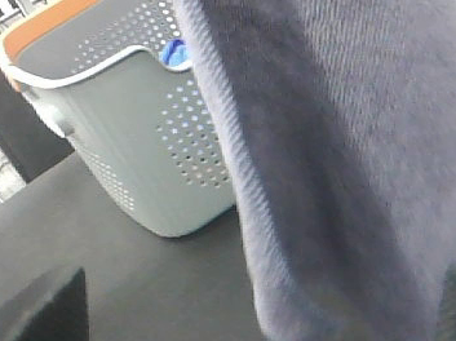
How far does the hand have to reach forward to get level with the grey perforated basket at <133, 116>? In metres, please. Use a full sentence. Along the gripper's pointing direction, the grey perforated basket at <133, 116> lies ahead of the fingertips by 0.401 metres.
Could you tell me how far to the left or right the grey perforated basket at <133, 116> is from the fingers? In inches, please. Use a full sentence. The horizontal offset in the image from the tool tip to the grey perforated basket at <133, 116> is 3.8 inches left.
